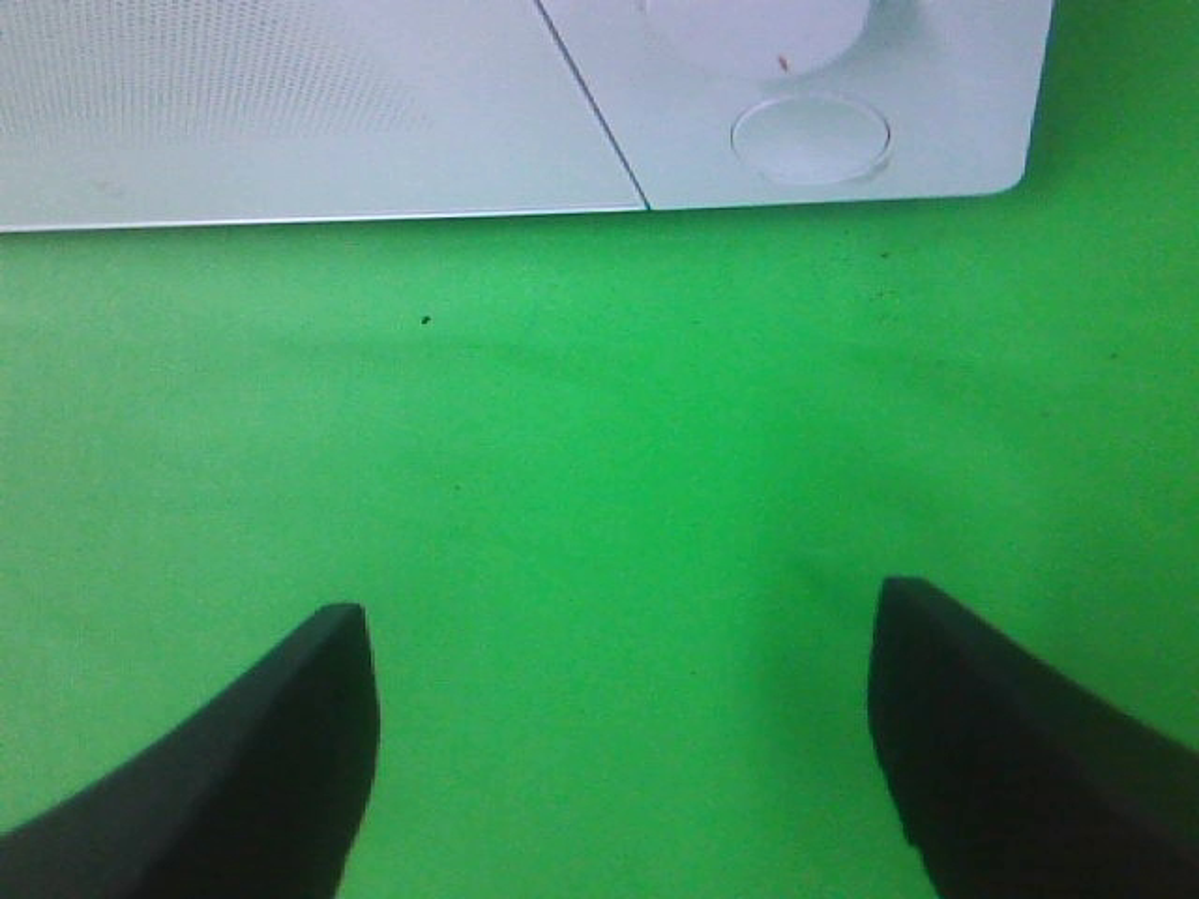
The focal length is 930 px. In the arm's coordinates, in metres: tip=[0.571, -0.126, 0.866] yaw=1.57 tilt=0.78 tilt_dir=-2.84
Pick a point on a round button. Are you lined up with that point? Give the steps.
Round button: at (810, 141)
Going straight down, the gripper lands at: (719, 713)
Offset right in the image ≈ 0.033 m
Offset up in the image ≈ 0.103 m
Image right, in the arm's axes = (cos(yaw), sin(yaw)) = (cos(1.57), sin(1.57)) = (0.001, 1.000)
Image up, in the arm's axes = (-sin(yaw), cos(yaw)) = (-1.000, 0.001)
Move = offset right × image right + offset up × image up = 0.033 × (0.001, 1.000) + 0.103 × (-1.000, 0.001) = (-0.103, 0.033) m
Target = tip + move = (0.571, -0.126) + (-0.103, 0.033) = (0.468, -0.093) m
Distance to move = √((-0.103)² + 0.033²) = 0.108 m
Lined up (within 0.02 m)? 0.108 ≥ 0.02, so no
